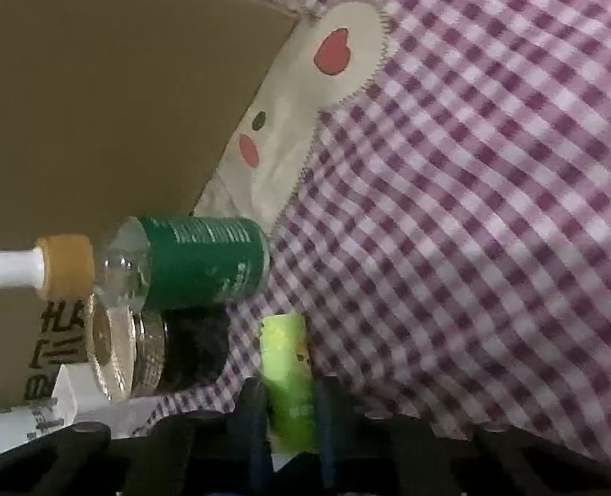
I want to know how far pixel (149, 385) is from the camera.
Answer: 19.7cm
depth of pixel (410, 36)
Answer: 14.4cm
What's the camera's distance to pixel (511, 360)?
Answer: 12.1cm
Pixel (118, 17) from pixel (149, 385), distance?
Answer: 13.4cm
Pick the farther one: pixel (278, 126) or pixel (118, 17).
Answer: pixel (278, 126)
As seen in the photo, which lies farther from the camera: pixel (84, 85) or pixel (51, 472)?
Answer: pixel (84, 85)
